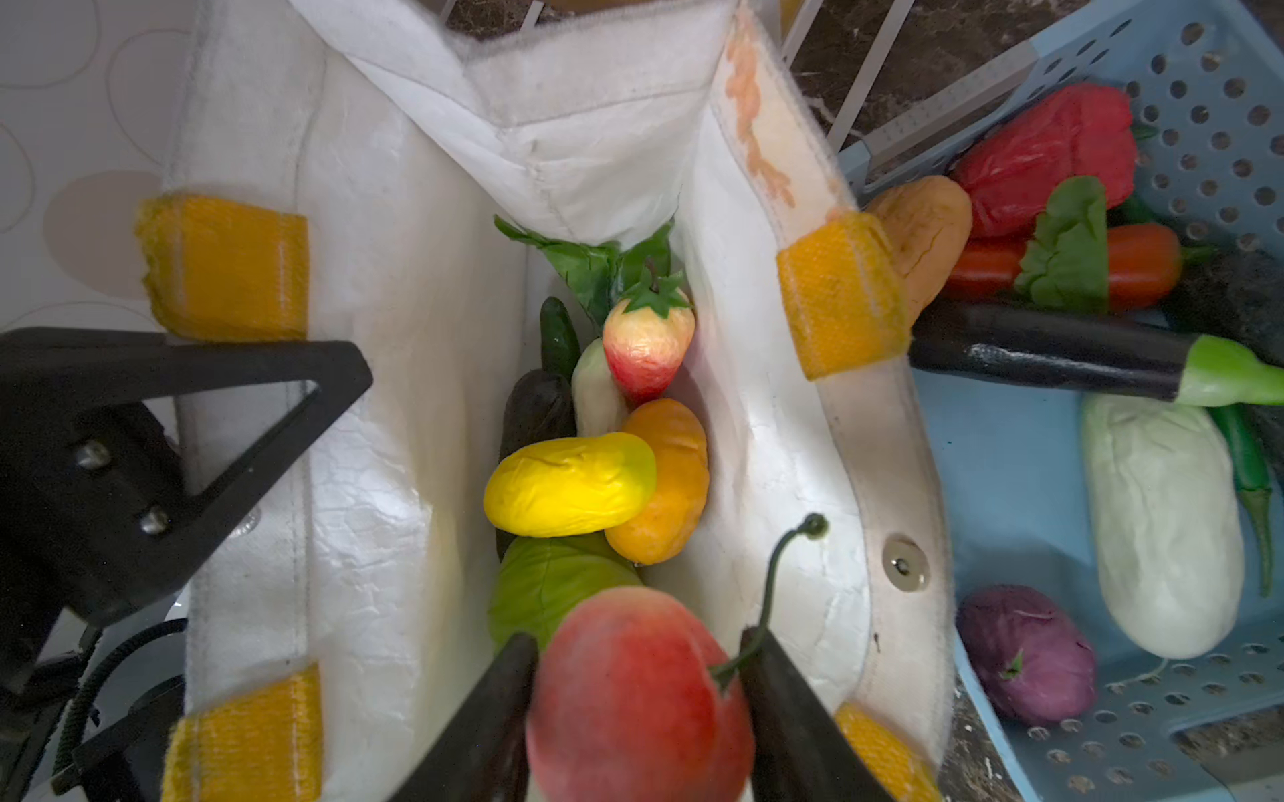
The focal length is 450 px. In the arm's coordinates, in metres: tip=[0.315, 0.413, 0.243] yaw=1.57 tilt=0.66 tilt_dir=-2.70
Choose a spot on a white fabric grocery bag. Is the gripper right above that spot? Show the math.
White fabric grocery bag: pixel (764, 446)
Going straight down, the gripper lands at: (636, 653)
Offset right in the image ≈ 0.022 m
Offset up in the image ≈ 0.043 m
Image right, in the arm's axes = (cos(yaw), sin(yaw)) = (cos(1.57), sin(1.57)) = (0.001, 1.000)
Image up, in the arm's axes = (-sin(yaw), cos(yaw)) = (-1.000, 0.001)
Move = offset right × image right + offset up × image up = 0.022 × (0.001, 1.000) + 0.043 × (-1.000, 0.001) = (-0.043, 0.022) m
New position = tip + move = (0.315, 0.413) + (-0.043, 0.022) = (0.272, 0.435) m
Distance to move = √((-0.043)² + 0.022²) = 0.048 m
Lined up (within 0.02 m)? 0.048 ≥ 0.02, so no
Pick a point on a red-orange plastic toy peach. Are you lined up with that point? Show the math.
Red-orange plastic toy peach: pixel (633, 700)
Going straight down, the gripper lands at: (636, 653)
Offset right in the image ≈ 0.007 m
Offset up in the image ≈ 0.003 m
Image right, in the arm's axes = (cos(yaw), sin(yaw)) = (cos(1.57), sin(1.57)) = (0.001, 1.000)
Image up, in the arm's axes = (-sin(yaw), cos(yaw)) = (-1.000, 0.001)
Move = offset right × image right + offset up × image up = 0.007 × (0.001, 1.000) + 0.003 × (-1.000, 0.001) = (-0.003, 0.007) m
New position = tip + move = (0.315, 0.413) + (-0.003, 0.007) = (0.312, 0.420) m
Distance to move = √((-0.003)² + 0.007²) = 0.008 m
Lined up (within 0.02 m)? 0.008 < 0.02, so yes
